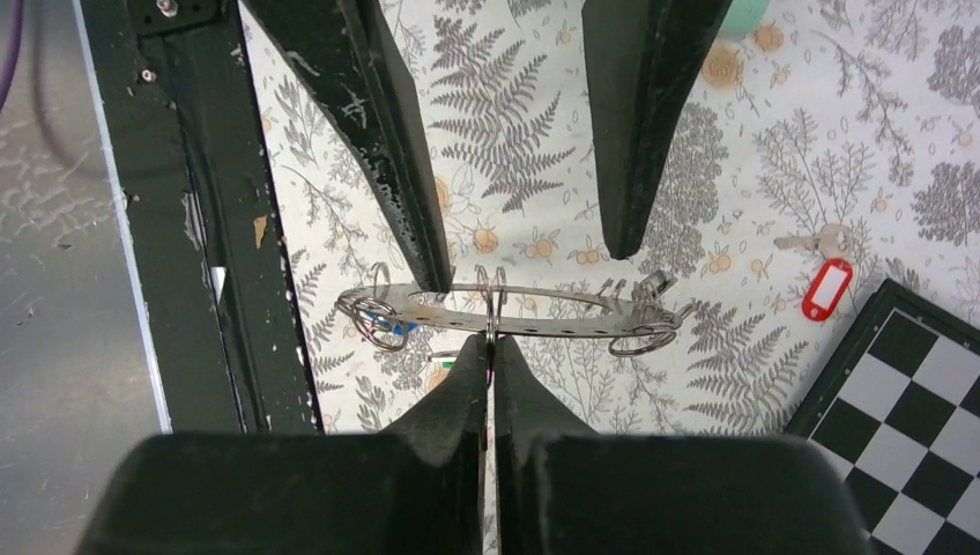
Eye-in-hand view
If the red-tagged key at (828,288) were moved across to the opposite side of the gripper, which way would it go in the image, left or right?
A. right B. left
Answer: B. left
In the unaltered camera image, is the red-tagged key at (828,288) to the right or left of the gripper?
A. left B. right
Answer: B. right
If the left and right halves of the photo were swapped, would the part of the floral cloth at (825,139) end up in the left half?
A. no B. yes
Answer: B. yes
